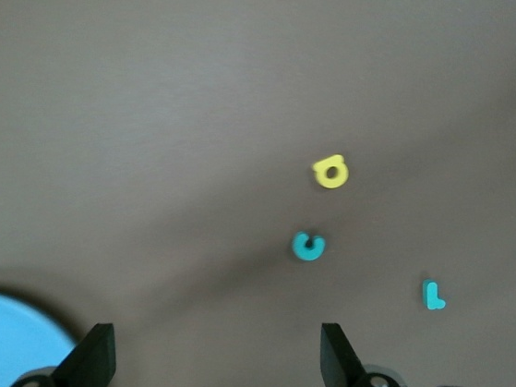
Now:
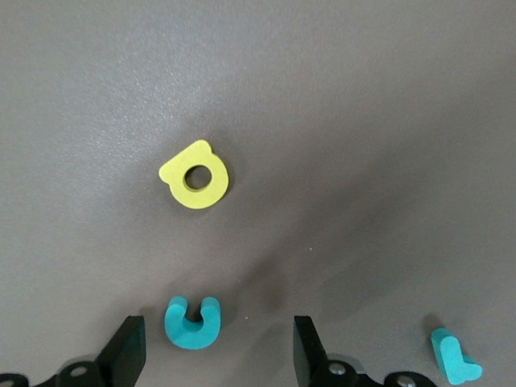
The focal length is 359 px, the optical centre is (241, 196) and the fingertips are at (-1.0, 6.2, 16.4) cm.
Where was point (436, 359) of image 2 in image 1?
[422, 296]
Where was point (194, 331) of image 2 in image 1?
[309, 250]
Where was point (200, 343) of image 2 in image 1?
[311, 256]
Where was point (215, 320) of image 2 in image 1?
[321, 247]
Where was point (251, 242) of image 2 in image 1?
[349, 210]
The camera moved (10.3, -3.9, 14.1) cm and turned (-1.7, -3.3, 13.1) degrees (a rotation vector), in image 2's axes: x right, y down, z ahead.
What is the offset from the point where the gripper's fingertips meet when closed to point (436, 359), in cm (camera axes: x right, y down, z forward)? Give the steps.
In image 1: (422, 296)
Lens distortion: small
Without the rotation = (422, 296) rotated by (1.7, 3.3, -13.1) degrees = (465, 241)
Parallax in y = 241 - 359 = -118 px
Pixels from centre = 241 - 196 = 45 px
Depth = (focal length × move down - pixels from centre × move ahead) / parallax = (359 × (-3.9) - 45 × 14.1) / (-118) = (-1400.1 - 634.5) / (-118) = -2034.6 / (-118) = 17.2 cm
Right of the camera ≈ 9.5 cm
Down from the camera ≈ 7.9 cm
From the fingertips = (right, down, depth) - fingertips = (9.5, 7.9, 17.2) - (-1.0, 6.2, 16.4) = (10.5, 1.7, 0.8) cm
Would the fingertips close on that exact spot? no
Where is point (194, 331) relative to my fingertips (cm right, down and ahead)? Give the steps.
In image 1: (309, 250)
Lens distortion: small
Without the rotation = (309, 250) rotated by (1.7, 3.3, -13.1) degrees = (340, 221)
Parallax in x = 340 - 194 = 146 px
Pixels from centre = 340 - 241 = 99 px
Depth = (focal length × move right - pixels from centre × move ahead) / parallax = (359 × 10.3 - 99 × 14.1) / 146 = (3697.7 - 1395.9) / 146 = 2301.8 / 146 = 15.8 cm
Right of the camera = (x - centre x) × depth / focal length = (194 - 241) × 15.8 / 359 = -2.1 cm
Down from the camera = (y - centre y) × depth / focal length = (331 - 196) × 15.8 / 359 = 5.9 cm
From the fingertips = (right, down, depth) - fingertips = (-2.1, 5.9, 15.8) - (-1.0, 6.2, 16.4) = (-1.1, -0.3, -0.6) cm
Would the fingertips close on that exact spot? yes
